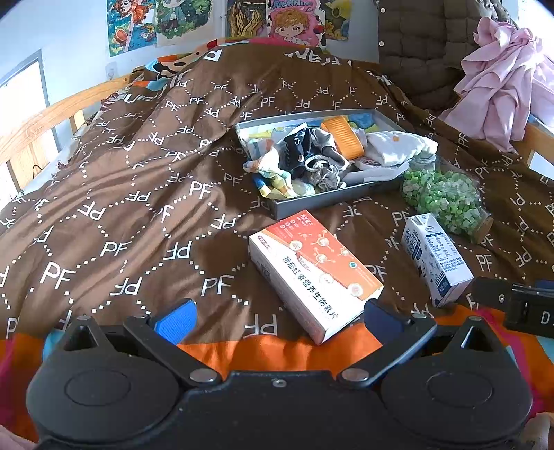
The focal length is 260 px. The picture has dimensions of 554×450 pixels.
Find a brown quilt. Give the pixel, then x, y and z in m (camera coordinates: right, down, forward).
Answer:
[145,194], at (-0.199, -0.066, 0.342)

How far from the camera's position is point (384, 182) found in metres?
0.40

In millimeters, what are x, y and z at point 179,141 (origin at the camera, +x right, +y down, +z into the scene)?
(-189, -183, 436)

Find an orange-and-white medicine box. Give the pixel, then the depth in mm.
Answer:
[313, 270], 252 mm

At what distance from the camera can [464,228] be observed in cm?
31.8

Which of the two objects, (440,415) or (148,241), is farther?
(148,241)

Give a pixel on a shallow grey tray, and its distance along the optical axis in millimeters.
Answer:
(332, 198), 383 millimeters

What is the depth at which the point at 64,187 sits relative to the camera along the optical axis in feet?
0.82

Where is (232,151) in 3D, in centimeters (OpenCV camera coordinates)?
(-9.1, -16.6, 46.6)

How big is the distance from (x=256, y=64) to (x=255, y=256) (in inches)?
23.09

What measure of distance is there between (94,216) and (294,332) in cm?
27.5

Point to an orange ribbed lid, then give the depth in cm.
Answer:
(343,136), 41.4 cm

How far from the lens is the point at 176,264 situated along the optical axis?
0.28 m

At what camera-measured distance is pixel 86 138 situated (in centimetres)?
44.0

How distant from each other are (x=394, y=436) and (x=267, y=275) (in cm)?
23.5

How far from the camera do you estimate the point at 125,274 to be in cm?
25.5

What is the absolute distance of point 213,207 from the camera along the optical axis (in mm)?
361

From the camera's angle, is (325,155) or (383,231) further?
(325,155)

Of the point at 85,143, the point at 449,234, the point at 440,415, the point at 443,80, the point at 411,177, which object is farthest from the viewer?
the point at 443,80

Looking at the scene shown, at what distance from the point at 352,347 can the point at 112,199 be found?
347 millimetres

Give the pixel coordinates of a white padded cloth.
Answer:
(394, 147)

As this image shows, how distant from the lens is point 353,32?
855 mm
